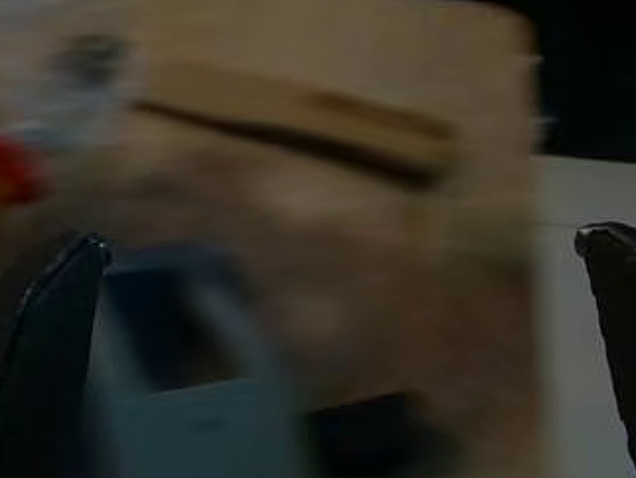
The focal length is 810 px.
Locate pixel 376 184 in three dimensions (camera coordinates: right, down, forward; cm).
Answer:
(2.5, -2.4, 34.9)

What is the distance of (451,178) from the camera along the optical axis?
35.2 centimetres

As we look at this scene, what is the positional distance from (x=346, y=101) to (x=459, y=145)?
59 millimetres

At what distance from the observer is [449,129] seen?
378 mm

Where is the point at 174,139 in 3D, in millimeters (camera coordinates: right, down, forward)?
(-64, -45, 358)

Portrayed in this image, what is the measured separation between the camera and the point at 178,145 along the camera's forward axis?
0.35 meters

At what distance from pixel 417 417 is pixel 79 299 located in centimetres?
16.4

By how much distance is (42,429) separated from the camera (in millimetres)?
82

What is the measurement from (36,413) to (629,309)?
67 millimetres

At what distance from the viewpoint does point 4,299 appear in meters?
0.08

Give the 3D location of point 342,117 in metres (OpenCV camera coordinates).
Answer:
(0.012, -0.057, 0.378)

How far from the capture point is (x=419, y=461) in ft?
0.75

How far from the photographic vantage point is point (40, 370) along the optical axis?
0.08 m

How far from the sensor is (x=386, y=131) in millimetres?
373

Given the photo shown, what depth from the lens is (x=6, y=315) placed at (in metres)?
0.08
